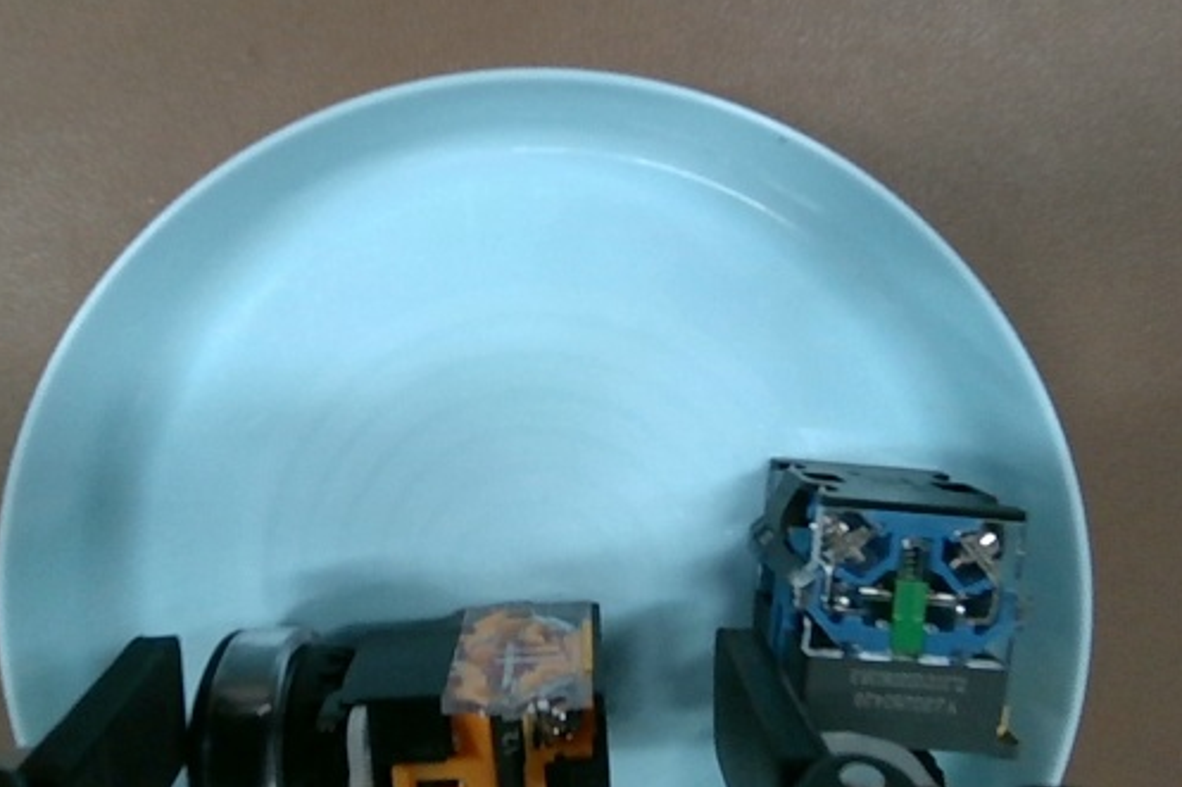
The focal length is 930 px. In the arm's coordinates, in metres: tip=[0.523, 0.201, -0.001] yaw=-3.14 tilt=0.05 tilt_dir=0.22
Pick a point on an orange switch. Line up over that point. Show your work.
Orange switch: at (457, 735)
Spot straight below the gripper: (453, 653)
Gap right in the picture ≈ 0.004 m
Gap up in the picture ≈ 0.000 m
Picture right, in the arm's axes = (cos(yaw), sin(yaw)) = (cos(-3.14), sin(-3.14)) = (-1.000, -0.002)
Picture up, in the arm's axes = (-sin(yaw), cos(yaw)) = (0.002, -1.000)
Move = gap right · picture right + gap up · picture up = 0.004 · (-1.000, -0.002) + 0.000 · (0.002, -1.000) = (-0.004, 0.000) m
Goal = tip + move = (0.523, 0.201) + (-0.004, 0.000) = (0.519, 0.201) m
Length of the move = √((-0.004)² + 0.000²) = 0.004 m
Lined up before the move (within 0.02 m)? 0.004 < 0.02, so yes
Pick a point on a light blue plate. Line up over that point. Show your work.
Light blue plate: at (505, 322)
Spot straight below the gripper: (453, 653)
Gap right in the picture ≈ 0.010 m
Gap up in the picture ≈ 0.059 m
Picture right, in the arm's axes = (cos(yaw), sin(yaw)) = (cos(-3.14), sin(-3.14)) = (-1.000, -0.002)
Picture up, in the arm's axes = (-sin(yaw), cos(yaw)) = (0.002, -1.000)
Move = gap right · picture right + gap up · picture up = 0.010 · (-1.000, -0.002) + 0.059 · (0.002, -1.000) = (-0.010, -0.059) m
Goal = tip + move = (0.523, 0.201) + (-0.010, -0.059) = (0.513, 0.142) m
Length of the move = √((-0.010)² + (-0.059)²) = 0.060 m
Lined up before the move (within 0.02 m)? 0.060 ≥ 0.02, so no
